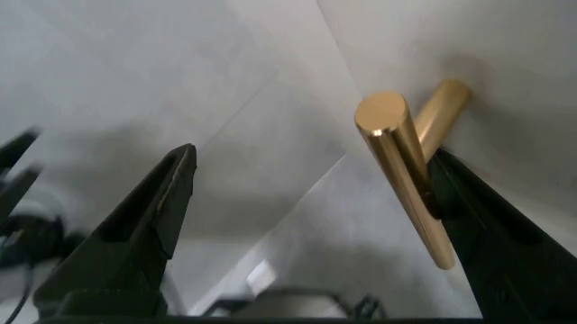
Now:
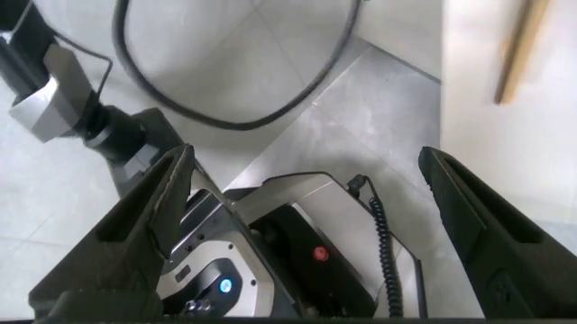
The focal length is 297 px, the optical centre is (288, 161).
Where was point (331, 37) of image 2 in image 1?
[306, 147]
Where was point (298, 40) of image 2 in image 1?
[268, 156]
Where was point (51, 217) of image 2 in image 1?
out of view
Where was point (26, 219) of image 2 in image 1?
out of view
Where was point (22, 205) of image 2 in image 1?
out of view
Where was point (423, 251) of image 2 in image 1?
out of view
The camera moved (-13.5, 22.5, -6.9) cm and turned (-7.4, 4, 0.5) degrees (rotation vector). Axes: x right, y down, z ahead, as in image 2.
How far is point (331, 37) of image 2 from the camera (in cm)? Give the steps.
Same point in image 1: (306, 147)
Lens distortion: small
With the camera's turn undone = (306, 147) rotated by (7.4, -4, -0.5) degrees = (285, 108)
Parallax in y = 108 - 37 = 71 px
Pixels from centre = 108 - 161 = -53 px
Depth = (focal length × move down - pixels from centre × move ahead) / parallax = (297 × 22.5 - (-53) × (-6.9)) / 71 = (6682.5 - 365.7) / 71 = 6316.8 / 71 = 89.0 cm
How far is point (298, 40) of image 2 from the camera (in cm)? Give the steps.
Same point in image 1: (268, 156)
Lens distortion: small
With the camera's turn undone = (268, 156) rotated by (7.4, -4, -0.5) degrees = (246, 117)
Parallax in y = 117 - 40 = 77 px
Pixels from centre = 117 - 161 = -44 px
Depth = (focal length × move down - pixels from centre × move ahead) / parallax = (297 × 22.5 - (-44) × (-6.9)) / 77 = (6682.5 - 303.6) / 77 = 6378.9 / 77 = 82.8 cm
